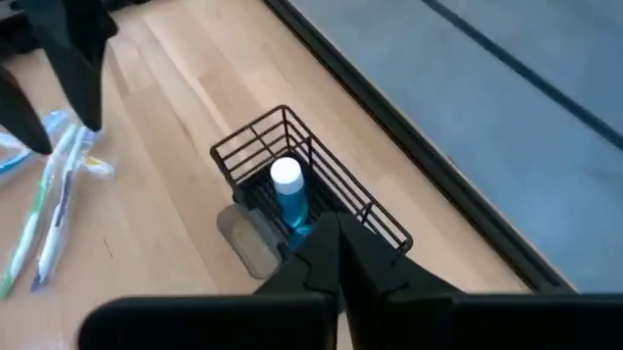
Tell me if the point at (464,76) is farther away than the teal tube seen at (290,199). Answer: Yes
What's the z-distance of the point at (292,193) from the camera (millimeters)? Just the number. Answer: 249
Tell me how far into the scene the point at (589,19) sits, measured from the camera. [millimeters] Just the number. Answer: 1621
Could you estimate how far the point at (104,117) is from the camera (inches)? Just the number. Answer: 15.0
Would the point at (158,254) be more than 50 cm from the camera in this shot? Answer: No
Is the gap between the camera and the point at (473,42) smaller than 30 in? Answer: No
